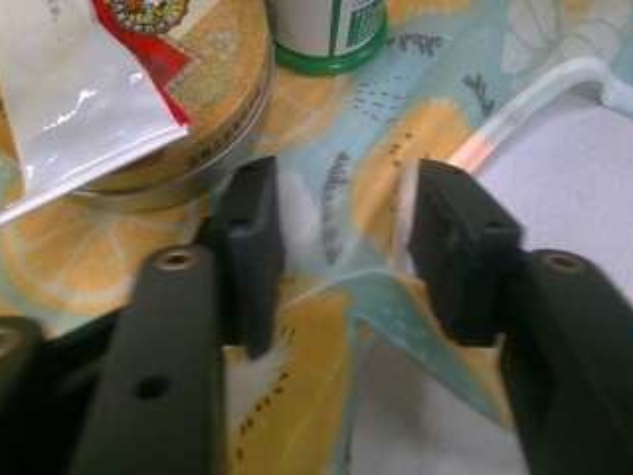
Question: Distance of point <499, 323> from camera < 0.1 m? Return a boolean.
Answer: True

Question: Is the sachet at <68, 90> located more distant from the camera compared to the bottle at <327, 30>? Return a boolean.
Answer: False

Question: How much distance separates the camera from the tin at <226, 109>? Tell me briefly.
Answer: Depth: 0.094 m.

Question: Work out how far point <279, 266> is from the camera's viewpoint. Tell me briefly.
Answer: Approximately 0.089 m.

Question: For point <68, 34> and point <410, 192>, which is farther from the camera? Tell me briefly.
Answer: Point <410, 192>, by depth.

